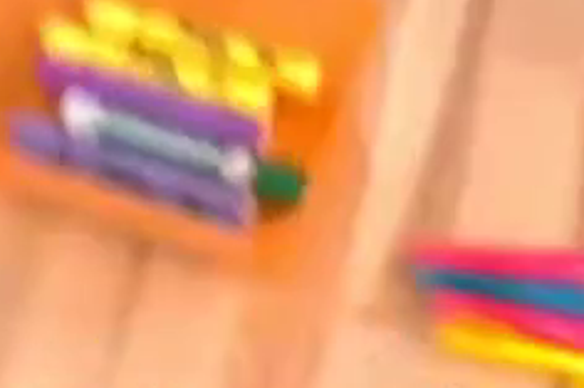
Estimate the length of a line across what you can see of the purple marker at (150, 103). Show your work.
True size ≈ 11.5 cm
Edge pixels: (40, 72), (266, 136)
Size in the image = √((266 - 40)² + (136 - 72)²) = 235 px
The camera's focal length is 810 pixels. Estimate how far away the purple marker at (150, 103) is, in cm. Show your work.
Depth = focal length × true size / size in the image = 810 × 11.5 / 235 = 39.6 cm
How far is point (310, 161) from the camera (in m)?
0.378
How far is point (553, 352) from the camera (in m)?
0.337
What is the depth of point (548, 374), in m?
0.340
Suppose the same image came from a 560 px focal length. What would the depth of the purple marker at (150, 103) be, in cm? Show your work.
Depth = focal length × true size / size in the image = 560 × 11.5 / 235 = 27.4 cm
